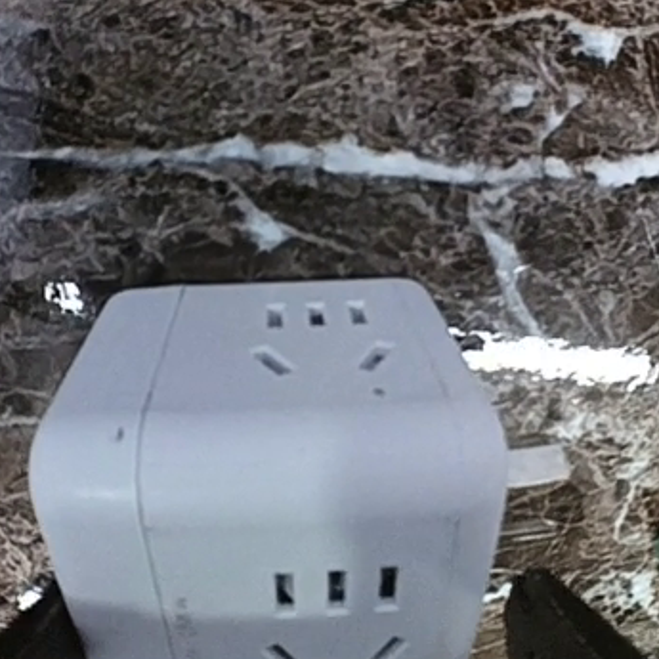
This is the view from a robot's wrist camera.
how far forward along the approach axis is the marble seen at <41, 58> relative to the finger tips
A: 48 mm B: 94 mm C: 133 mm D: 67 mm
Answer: A
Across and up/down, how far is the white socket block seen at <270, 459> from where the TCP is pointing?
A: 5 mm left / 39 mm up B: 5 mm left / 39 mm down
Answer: A
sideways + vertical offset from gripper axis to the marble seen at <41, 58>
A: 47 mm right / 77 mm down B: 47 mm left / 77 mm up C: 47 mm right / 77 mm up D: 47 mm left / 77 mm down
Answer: B
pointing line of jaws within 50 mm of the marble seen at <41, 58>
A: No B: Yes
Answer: A
